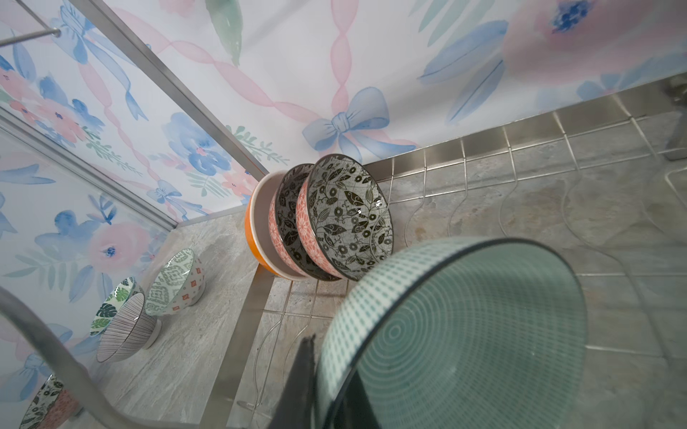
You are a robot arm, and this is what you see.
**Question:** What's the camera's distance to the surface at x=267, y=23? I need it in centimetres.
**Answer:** About 29.3 centimetres from the camera.

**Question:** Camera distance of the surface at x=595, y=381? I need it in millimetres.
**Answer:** The camera is 153 millimetres from the surface at x=595, y=381.

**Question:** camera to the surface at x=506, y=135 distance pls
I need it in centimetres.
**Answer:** Maybe 22.5 centimetres.

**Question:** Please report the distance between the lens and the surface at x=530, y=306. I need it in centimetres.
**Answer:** 10.0 centimetres or so.

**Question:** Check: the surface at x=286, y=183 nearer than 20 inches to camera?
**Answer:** yes

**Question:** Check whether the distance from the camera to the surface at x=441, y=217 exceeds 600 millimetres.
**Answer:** no

